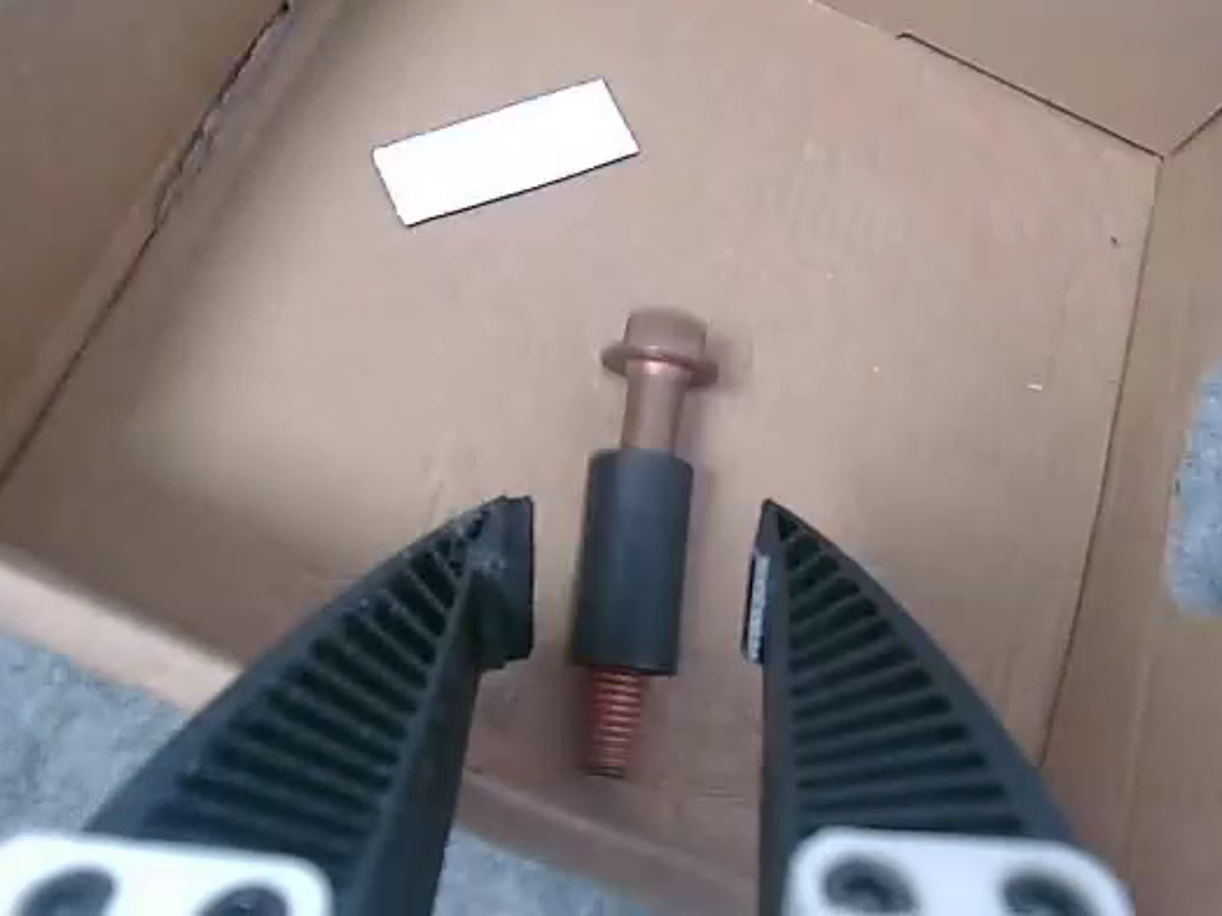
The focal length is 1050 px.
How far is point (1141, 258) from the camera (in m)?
0.232
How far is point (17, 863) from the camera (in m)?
0.071
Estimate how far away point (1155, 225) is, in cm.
23.2
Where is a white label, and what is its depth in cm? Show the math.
Location: (505, 150)
Edges: (386, 190), (622, 116)
Size in pixels = sqrt((622 - 386)^2 + (190 - 116)^2) = 247 px
Real size: about 5.1 cm
Depth = focal length * real size / size in pixels = 1050 * 5.1 / 247 = 21.7 cm
